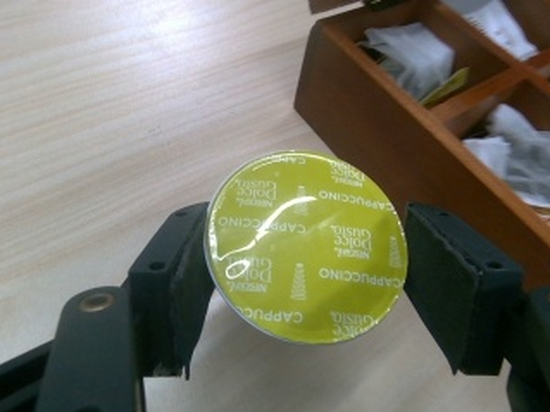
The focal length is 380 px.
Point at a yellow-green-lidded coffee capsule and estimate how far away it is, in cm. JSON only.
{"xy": [306, 245], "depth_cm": 8.2}
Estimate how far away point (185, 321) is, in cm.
7.4
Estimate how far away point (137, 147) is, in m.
0.178
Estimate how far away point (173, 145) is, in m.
0.181
